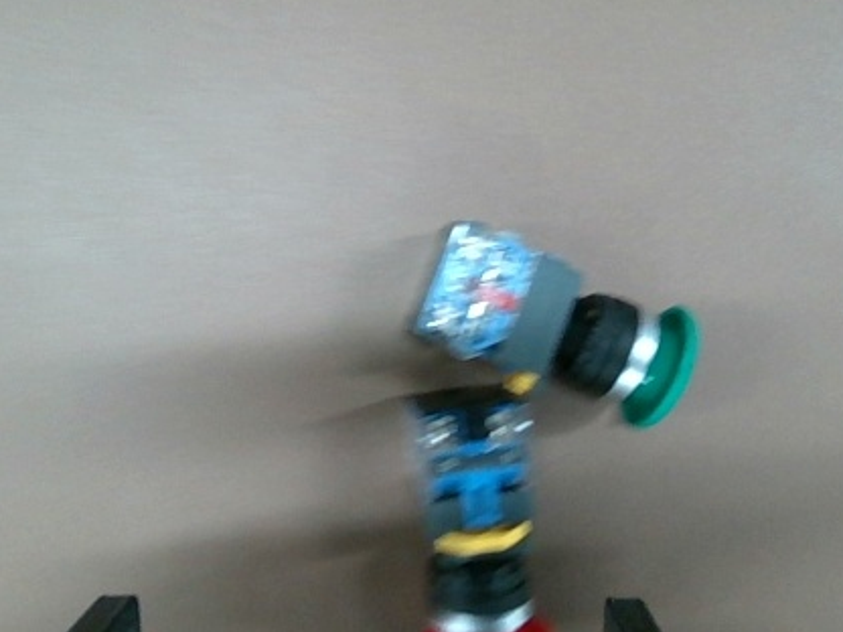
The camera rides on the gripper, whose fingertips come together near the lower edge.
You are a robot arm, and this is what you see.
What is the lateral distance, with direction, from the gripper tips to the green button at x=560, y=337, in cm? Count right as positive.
4.8
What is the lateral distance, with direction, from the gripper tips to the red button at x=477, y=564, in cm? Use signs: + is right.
2.5
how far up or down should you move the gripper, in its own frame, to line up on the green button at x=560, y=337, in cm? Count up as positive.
5.2
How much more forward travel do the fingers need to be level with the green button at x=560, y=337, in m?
0.061
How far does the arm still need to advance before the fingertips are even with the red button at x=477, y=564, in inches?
2.0
